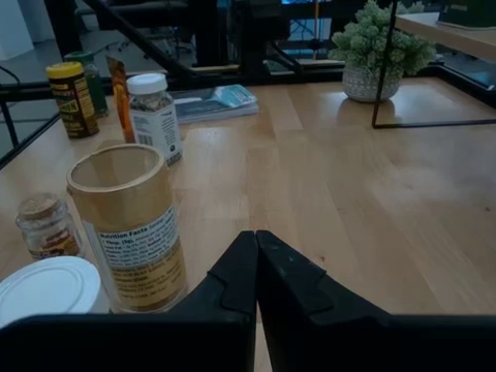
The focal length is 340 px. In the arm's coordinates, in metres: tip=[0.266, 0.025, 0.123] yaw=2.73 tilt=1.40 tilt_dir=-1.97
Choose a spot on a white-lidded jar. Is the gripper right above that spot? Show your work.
White-lidded jar: at (54, 285)
Spot straight below the gripper: below the picture
Error right in the picture: about -0.077 m
Error up in the picture: about 0.007 m
Picture right, in the arm's axes = (cos(yaw), sin(yaw)) = (cos(2.73), sin(2.73)) = (-0.916, 0.400)
Picture up, in the arm's axes = (-sin(yaw), cos(yaw)) = (-0.400, -0.916)
Move = error right * picture right + error up * picture up = -0.077 * (-0.916, 0.400) + 0.007 * (-0.400, -0.916) = (0.068, -0.037) m
New position = tip + move = (0.266, 0.025) + (0.068, -0.037) = (0.334, -0.012) m
Length of the move = sqrt(0.068^2 + (-0.037)^2) = 0.077 m
Lined up (within 0.02 m)? 0.077 >= 0.02, so no
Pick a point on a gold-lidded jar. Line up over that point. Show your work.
Gold-lidded jar: at (45, 222)
Spot straight below the gripper: below the picture
Error right in the picture: about -0.158 m
Error up in the picture: about 0.129 m
Picture right, in the arm's axes = (cos(yaw), sin(yaw)) = (cos(2.73), sin(2.73)) = (-0.916, 0.400)
Picture up, in the arm's axes = (-sin(yaw), cos(yaw)) = (-0.400, -0.916)
Move = error right * picture right + error up * picture up = -0.158 * (-0.916, 0.400) + 0.129 * (-0.400, -0.916) = (0.093, -0.181) m
New position = tip + move = (0.266, 0.025) + (0.093, -0.181) = (0.359, -0.156) m
Length of the move = sqrt(0.093^2 + (-0.181)^2) = 0.203 m
Already lined up (within 0.02 m)? 0.203 >= 0.02, so no
